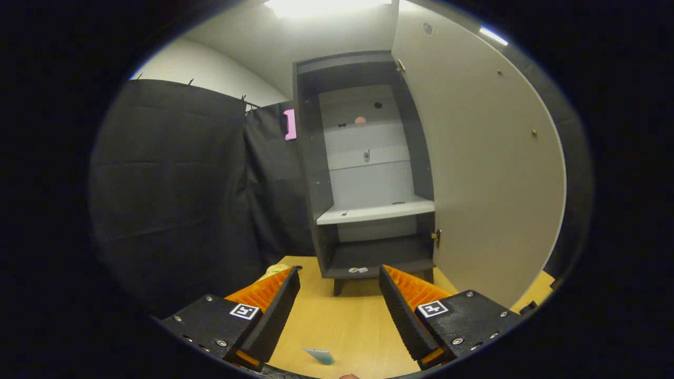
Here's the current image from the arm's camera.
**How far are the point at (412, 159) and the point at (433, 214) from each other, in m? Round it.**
0.28m

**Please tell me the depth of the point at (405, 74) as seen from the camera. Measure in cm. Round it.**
37cm

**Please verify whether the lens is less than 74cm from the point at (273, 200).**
No

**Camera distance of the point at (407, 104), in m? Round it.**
0.50m

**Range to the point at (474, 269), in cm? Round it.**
23cm

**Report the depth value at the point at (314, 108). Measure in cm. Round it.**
59cm

